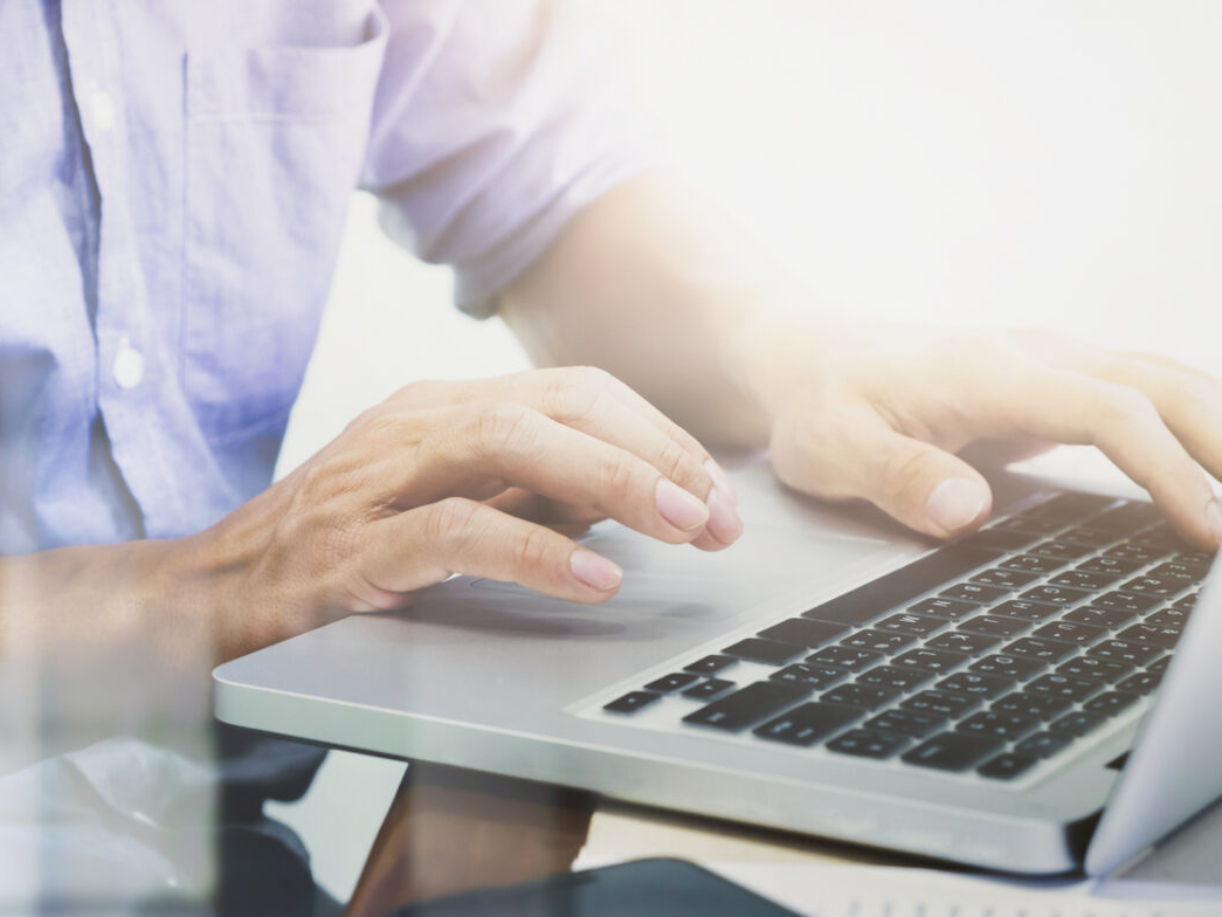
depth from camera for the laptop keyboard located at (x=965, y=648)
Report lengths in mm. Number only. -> 518
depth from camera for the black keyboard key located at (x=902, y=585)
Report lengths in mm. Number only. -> 583
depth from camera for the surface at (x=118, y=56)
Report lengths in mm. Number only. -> 793
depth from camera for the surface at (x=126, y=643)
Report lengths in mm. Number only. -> 716
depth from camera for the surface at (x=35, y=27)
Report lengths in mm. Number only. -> 760
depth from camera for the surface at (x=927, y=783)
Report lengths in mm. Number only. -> 439
